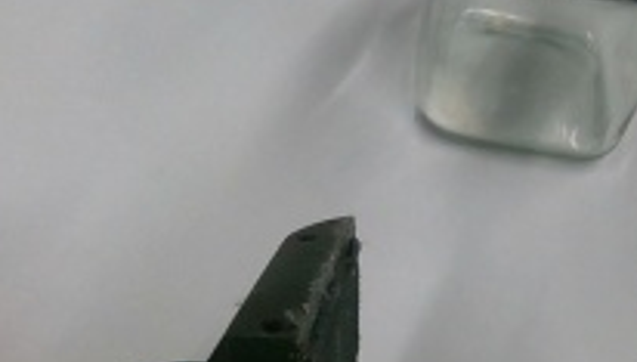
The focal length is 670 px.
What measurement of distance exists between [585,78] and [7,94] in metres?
0.18

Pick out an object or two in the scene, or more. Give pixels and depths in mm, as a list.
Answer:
- jar (564,17): 174 mm

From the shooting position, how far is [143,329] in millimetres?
179

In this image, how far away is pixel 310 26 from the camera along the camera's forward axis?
0.847ft

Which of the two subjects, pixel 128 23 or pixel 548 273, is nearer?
pixel 548 273

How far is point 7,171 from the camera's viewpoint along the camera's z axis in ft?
0.70

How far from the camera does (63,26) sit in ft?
0.83

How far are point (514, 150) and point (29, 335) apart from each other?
15.1 centimetres

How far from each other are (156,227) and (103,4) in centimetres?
10.3

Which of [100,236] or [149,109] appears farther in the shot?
[149,109]

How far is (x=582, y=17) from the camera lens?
173 mm

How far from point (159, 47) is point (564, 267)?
15.6cm

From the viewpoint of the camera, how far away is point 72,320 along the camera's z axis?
0.18 m

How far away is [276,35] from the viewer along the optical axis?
25.4 centimetres

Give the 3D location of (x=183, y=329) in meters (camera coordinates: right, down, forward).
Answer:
(-0.034, 0.039, 0.179)

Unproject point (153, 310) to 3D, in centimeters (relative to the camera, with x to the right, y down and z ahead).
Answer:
(-4.2, 3.4, 18.3)

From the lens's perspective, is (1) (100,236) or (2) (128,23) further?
(2) (128,23)

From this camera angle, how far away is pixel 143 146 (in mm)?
219
